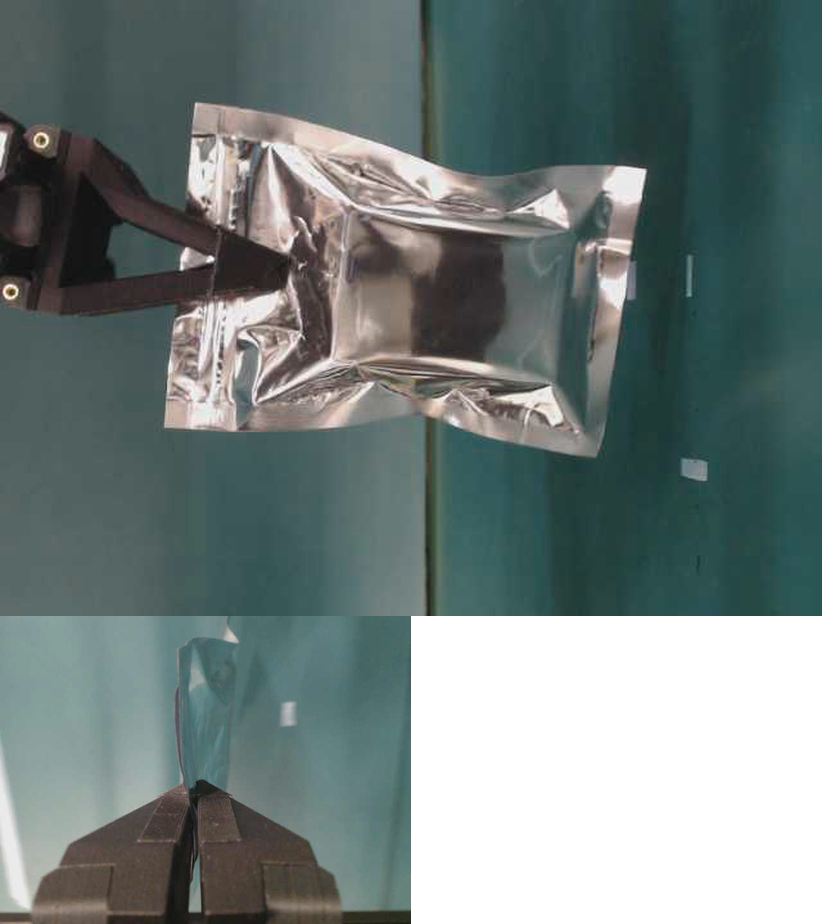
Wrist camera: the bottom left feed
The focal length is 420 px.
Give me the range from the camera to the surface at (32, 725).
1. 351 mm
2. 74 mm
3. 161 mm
1.
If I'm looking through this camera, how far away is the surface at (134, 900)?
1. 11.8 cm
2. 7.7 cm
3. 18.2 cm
2.
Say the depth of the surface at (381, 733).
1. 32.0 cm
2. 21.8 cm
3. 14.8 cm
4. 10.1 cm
1.
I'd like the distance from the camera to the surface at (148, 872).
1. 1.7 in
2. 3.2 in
2.
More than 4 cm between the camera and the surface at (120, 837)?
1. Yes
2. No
1.
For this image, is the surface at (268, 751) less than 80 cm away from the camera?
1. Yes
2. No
1.
